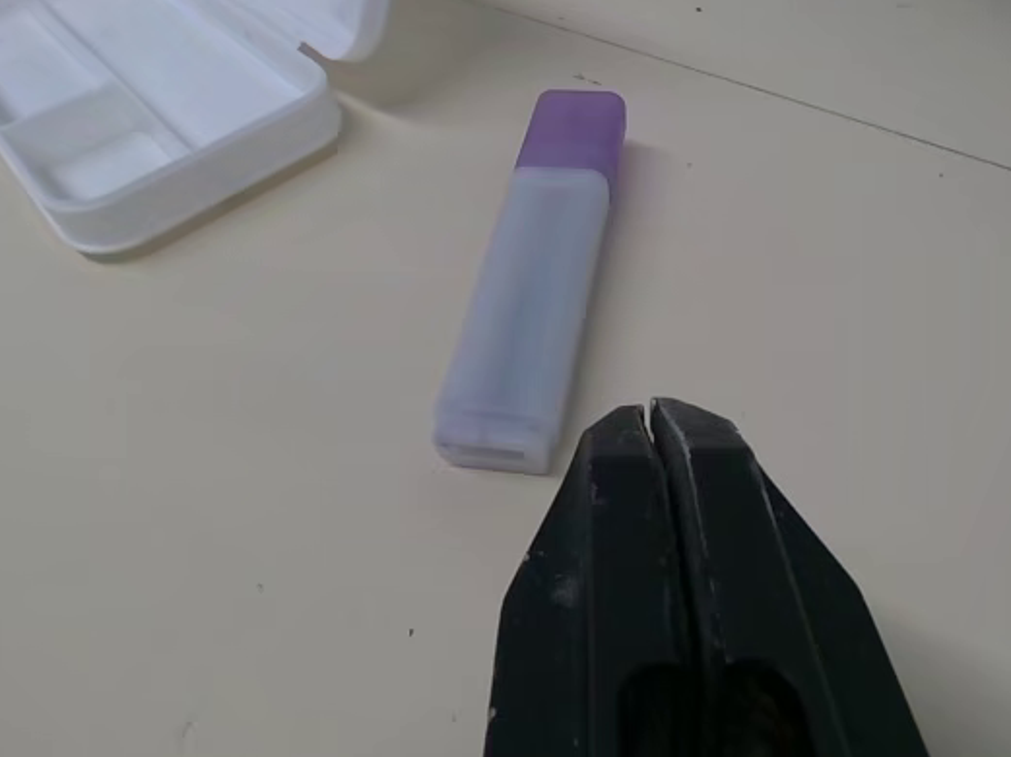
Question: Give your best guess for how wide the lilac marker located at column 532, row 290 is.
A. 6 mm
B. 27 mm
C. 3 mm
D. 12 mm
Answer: B

